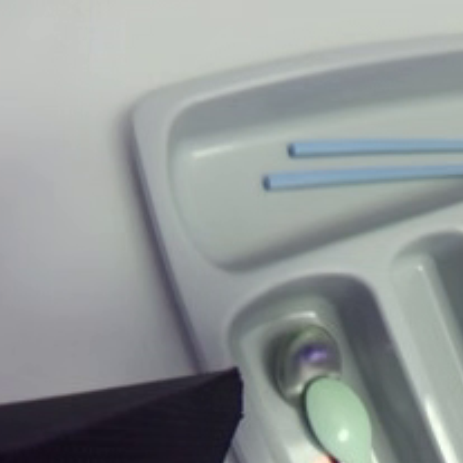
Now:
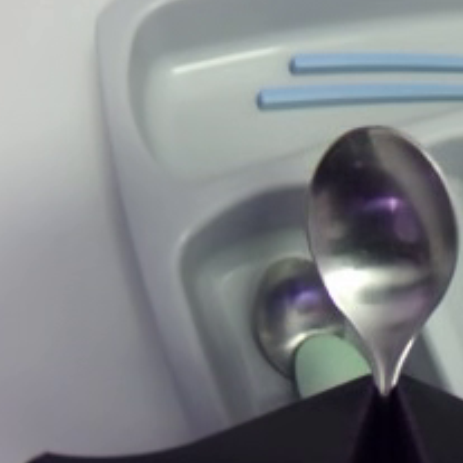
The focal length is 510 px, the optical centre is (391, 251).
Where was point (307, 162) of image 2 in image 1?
[323, 256]
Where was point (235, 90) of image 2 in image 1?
[245, 172]
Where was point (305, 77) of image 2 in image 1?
[302, 160]
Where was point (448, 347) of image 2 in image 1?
[426, 393]
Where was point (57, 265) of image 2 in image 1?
[103, 326]
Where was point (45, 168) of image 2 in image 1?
[83, 239]
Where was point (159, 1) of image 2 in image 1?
[188, 99]
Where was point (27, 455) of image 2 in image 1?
out of view
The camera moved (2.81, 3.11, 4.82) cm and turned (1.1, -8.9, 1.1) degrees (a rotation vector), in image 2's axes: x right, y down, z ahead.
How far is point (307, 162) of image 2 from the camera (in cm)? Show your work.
In image 1: (323, 256)
Lens distortion: small
Without the rotation = (323, 256) rotated by (-1.1, 8.9, -1.1) degrees = (403, 266)
Shift in y = 266 - 162 = 104 px
Pixels from centre = 266 - 251 = 15 px
Depth = (focal length * move down - pixels from centre * move ahead) / shift = (510 * 3.11 - 15 * 4.82) / 104 = (1586.1 - 72.3) / 104 = 1513.8 / 104 = 14.6 cm
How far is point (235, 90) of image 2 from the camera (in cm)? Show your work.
In image 1: (245, 172)
Lens distortion: too large to triangulate
Depth ~ 18.2 cm
